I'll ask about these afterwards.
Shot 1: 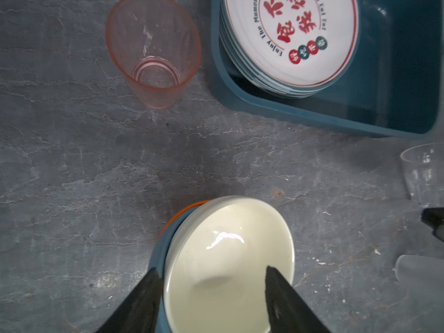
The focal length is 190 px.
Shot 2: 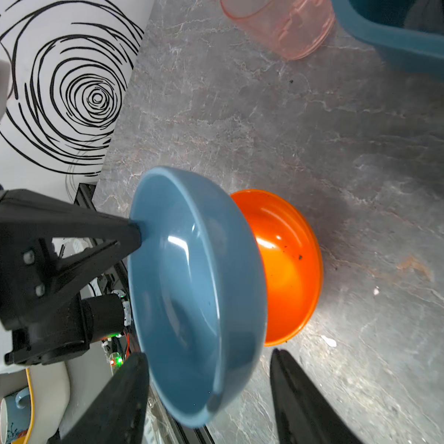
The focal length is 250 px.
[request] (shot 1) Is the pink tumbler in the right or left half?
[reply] Left.
